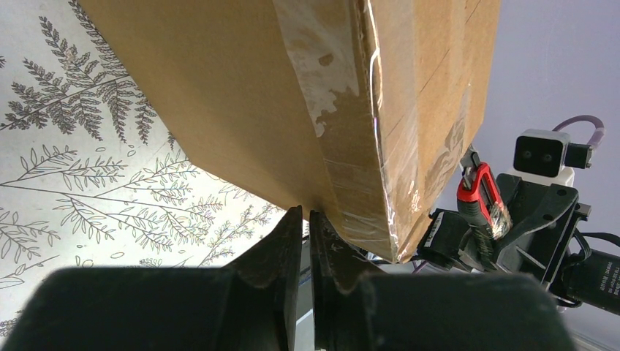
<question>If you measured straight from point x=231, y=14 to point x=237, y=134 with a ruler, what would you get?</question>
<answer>approx. 6 cm</answer>
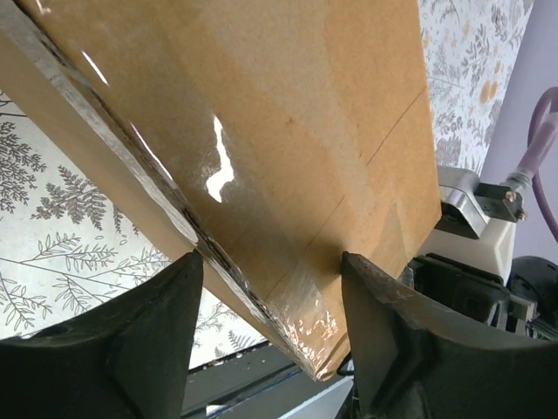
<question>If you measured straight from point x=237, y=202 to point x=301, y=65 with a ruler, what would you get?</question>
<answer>approx. 4 cm</answer>
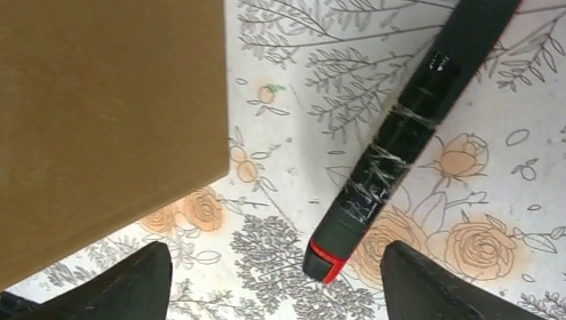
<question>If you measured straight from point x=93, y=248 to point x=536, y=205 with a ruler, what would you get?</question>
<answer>approx. 29 cm</answer>
